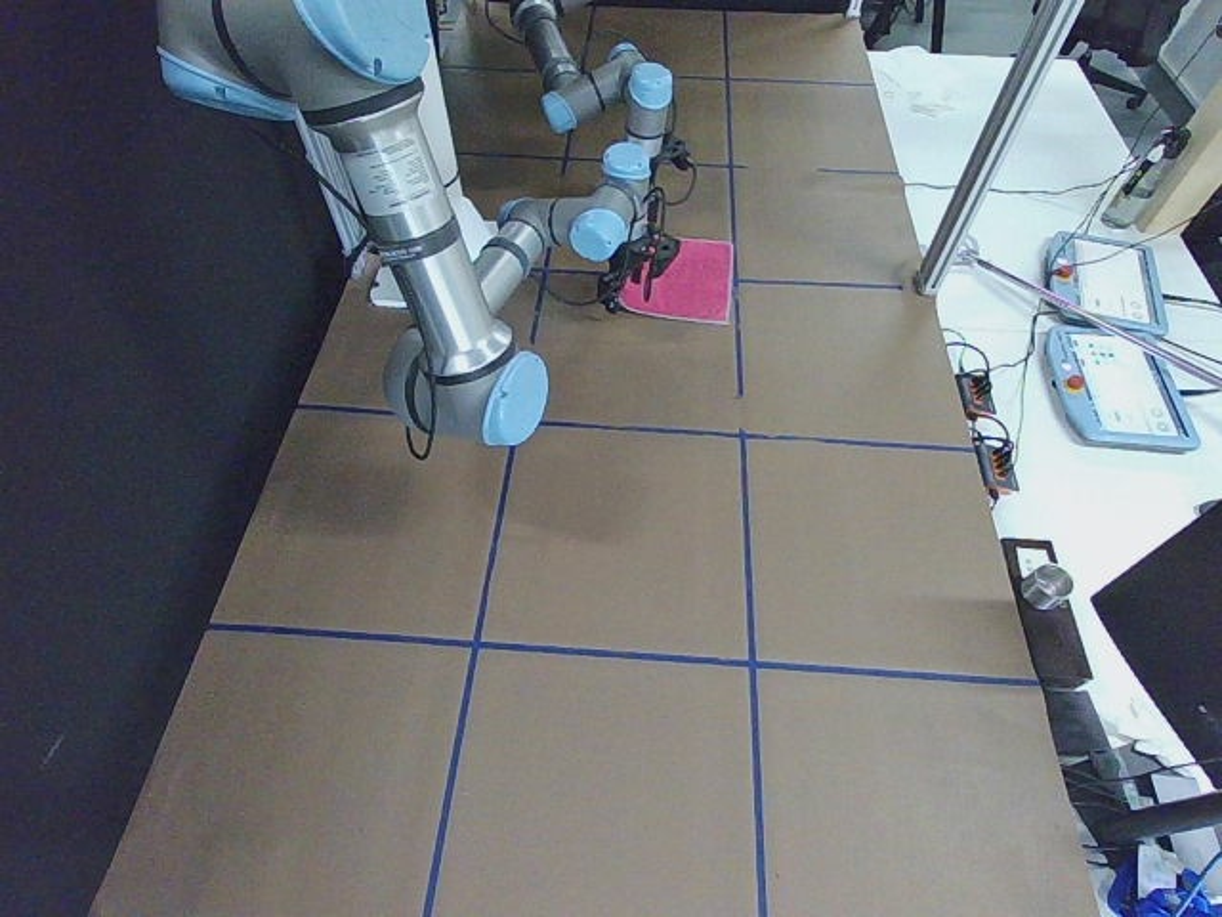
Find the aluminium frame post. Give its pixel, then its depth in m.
(1049, 29), 1.015 m
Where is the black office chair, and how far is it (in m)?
(1135, 31), 2.981 m
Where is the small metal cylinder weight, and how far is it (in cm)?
(1051, 585), 108.8 cm
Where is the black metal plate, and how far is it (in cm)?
(1054, 639), 106.4 cm
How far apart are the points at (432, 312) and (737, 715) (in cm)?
66.5
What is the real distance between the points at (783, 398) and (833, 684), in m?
0.519
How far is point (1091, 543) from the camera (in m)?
1.227
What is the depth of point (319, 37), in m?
0.571
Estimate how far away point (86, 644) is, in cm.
92.2
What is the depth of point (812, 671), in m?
0.998
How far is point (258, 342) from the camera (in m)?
1.306
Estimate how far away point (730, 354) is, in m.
1.347
